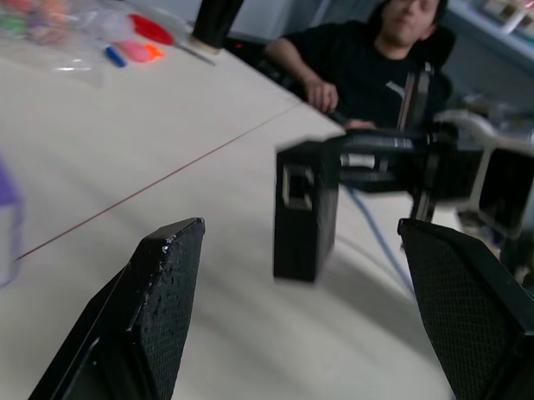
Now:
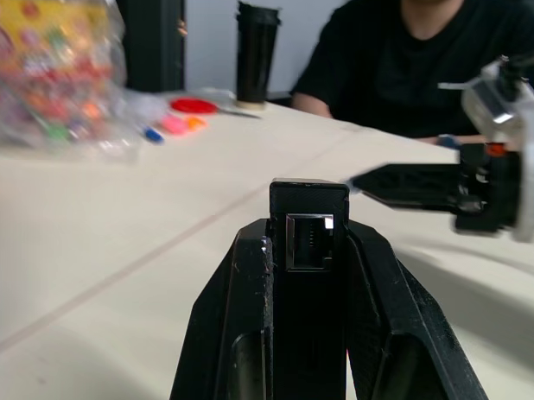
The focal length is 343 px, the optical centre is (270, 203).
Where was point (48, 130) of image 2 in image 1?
[2, 18]
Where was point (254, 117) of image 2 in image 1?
[208, 62]
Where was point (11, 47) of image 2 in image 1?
out of view
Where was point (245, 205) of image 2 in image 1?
[209, 160]
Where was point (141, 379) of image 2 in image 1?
hidden
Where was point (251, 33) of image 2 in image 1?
out of view
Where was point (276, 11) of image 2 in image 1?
out of view
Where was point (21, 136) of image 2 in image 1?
out of view
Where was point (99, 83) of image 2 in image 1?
out of view
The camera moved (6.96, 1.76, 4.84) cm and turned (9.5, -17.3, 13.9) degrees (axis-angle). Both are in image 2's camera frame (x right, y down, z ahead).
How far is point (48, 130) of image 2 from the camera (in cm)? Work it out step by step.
Same point in image 1: (2, 18)
Lens distortion: small
Corrected for the turn = (2, 18) rotated by (-9.5, 17.3, -13.9) degrees = (127, 152)
Shift in x = 127 − 48 = 79 px
Pixels from centre = 127 − 270 = -143 px
Depth = (focal length × move right − pixels from centre × move ahead) / shift = (343 × 6.96 − (-143) × 4.84) / 79 = (2387.28 − (-692.12)) / 79 = 3079.4 / 79 = 39.0 cm
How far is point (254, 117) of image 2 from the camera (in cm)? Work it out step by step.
Same point in image 1: (208, 62)
Lens distortion: small
Corrected for the turn = (208, 62) rotated by (-9.5, 17.3, -13.9) degrees = (289, 132)
Shift in x = 289 − 254 = 35 px
Pixels from centre = 289 − 270 = 19 px
Depth = (focal length × move right − pixels from centre × move ahead) / shift = (343 × 6.96 − 19 × 4.84) / 35 = (2387.28 − 91.96) / 35 = 2295.32 / 35 = 65.6 cm
